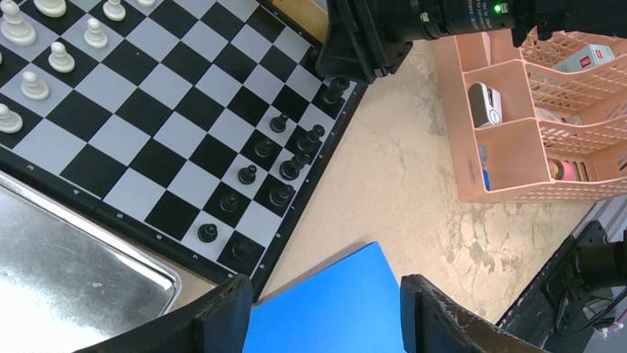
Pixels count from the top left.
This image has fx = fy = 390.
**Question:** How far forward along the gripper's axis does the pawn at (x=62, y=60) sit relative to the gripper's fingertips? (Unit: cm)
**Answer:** 20.3 centimeters.

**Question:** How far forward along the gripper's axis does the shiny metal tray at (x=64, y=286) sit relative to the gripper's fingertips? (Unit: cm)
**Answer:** 6.8 centimeters.

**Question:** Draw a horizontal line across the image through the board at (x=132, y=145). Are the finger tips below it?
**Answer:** Yes.

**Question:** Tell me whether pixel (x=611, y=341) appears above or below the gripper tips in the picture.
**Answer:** Below.

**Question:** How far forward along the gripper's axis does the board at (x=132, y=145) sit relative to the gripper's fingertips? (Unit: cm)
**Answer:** 16.8 centimeters.

